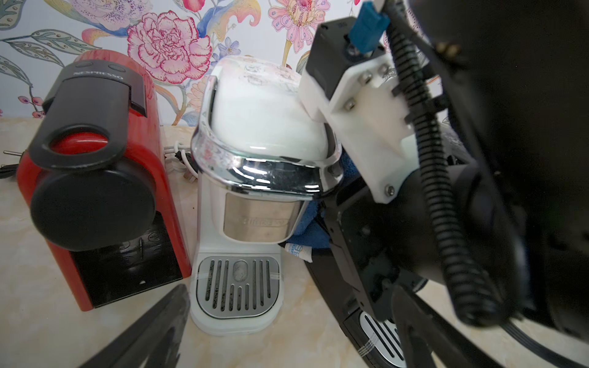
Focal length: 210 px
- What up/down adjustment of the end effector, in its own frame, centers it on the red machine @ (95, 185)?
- up by 2.7 centimeters
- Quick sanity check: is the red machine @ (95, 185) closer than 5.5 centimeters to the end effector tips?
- no
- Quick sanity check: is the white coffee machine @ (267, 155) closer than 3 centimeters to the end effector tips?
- no
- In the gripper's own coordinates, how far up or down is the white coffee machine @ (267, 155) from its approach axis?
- up by 4.9 centimeters
